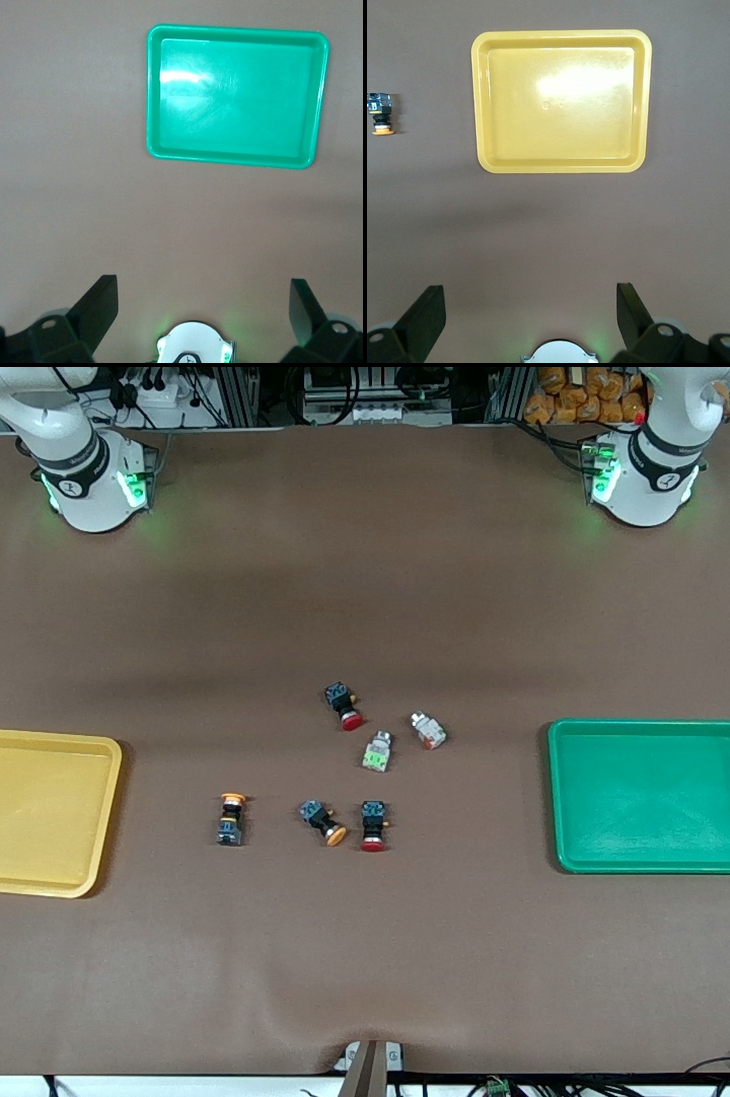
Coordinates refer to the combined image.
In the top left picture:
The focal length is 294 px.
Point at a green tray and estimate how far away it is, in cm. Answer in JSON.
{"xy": [235, 95], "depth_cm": 58.0}
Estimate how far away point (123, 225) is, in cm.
66.7
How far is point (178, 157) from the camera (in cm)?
60.1
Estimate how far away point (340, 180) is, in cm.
61.3
